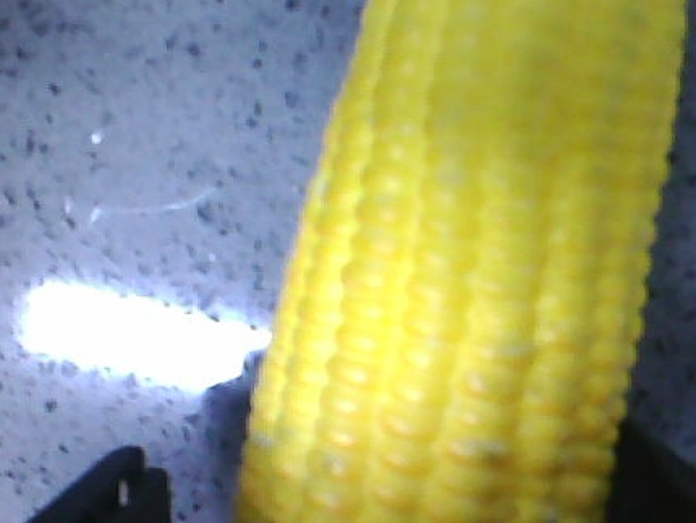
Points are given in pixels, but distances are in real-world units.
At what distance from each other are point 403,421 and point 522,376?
15 millimetres

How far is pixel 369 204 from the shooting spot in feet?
0.313

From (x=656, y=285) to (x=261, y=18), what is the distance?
80 millimetres

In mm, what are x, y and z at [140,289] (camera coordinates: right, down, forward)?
(-37, 5, 142)

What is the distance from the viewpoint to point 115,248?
143 millimetres

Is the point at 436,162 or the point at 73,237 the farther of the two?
the point at 73,237

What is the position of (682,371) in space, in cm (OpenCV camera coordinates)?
(5.5, 1.8, 13.1)

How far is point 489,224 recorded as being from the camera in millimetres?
91

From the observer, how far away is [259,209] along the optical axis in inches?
5.49

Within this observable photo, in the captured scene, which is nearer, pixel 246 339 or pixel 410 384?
pixel 410 384

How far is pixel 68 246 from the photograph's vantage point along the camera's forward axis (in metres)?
0.144

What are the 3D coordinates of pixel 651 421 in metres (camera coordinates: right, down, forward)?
(0.051, 0.027, 0.132)

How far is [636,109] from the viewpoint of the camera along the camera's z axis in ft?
0.313

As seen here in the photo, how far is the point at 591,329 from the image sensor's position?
94 mm

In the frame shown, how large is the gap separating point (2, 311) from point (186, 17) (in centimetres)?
6.2

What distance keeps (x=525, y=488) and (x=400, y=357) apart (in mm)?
21

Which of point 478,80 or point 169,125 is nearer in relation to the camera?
point 478,80

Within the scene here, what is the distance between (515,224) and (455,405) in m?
0.022

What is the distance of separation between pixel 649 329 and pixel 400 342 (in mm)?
59

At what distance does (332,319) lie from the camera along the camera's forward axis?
0.316ft

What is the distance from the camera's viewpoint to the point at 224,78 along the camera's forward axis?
0.140 metres
